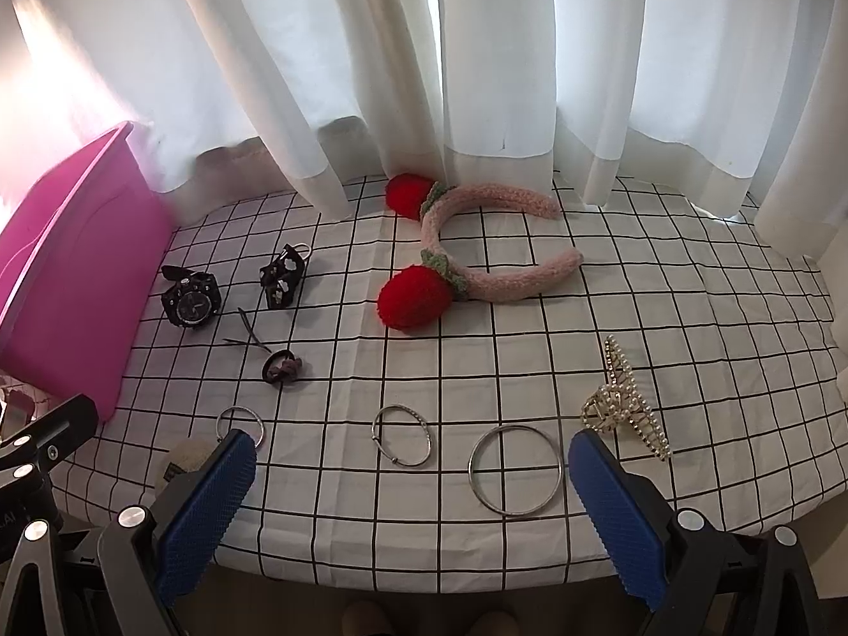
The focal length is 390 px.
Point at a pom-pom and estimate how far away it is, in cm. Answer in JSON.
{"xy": [415, 298], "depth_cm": 33.0}
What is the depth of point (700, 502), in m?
0.233
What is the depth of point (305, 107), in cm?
38.9
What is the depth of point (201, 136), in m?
0.416
